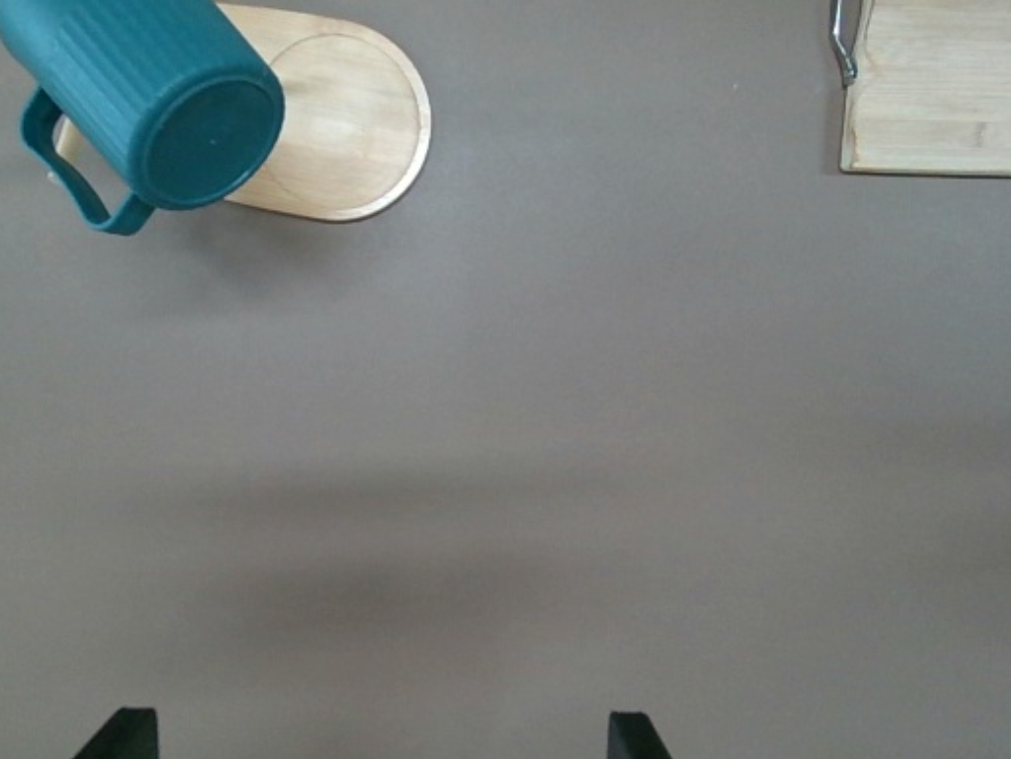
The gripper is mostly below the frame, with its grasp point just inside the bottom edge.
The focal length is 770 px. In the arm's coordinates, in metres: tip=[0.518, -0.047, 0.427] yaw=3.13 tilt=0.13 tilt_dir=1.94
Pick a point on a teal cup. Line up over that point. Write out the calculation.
Teal cup: pixel (128, 48)
Spot straight below the gripper: (394, 404)
Gap right in the picture ≈ -0.093 m
Gap up in the picture ≈ 0.182 m
Picture right, in the arm's axes = (cos(yaw), sin(yaw)) = (cos(3.13), sin(3.13)) = (-1.000, 0.012)
Picture up, in the arm's axes = (-sin(yaw), cos(yaw)) = (-0.012, -1.000)
Move = gap right * picture right + gap up * picture up = -0.093 * (-1.000, 0.012) + 0.182 * (-0.012, -1.000) = (0.091, -0.183) m
Goal = tip + move = (0.518, -0.047) + (0.091, -0.183) = (0.609, -0.230) m
Length of the move = sqrt(0.091^2 + (-0.183)^2) = 0.204 m
Already lined up (within 0.02 m)? 0.204 >= 0.02, so no
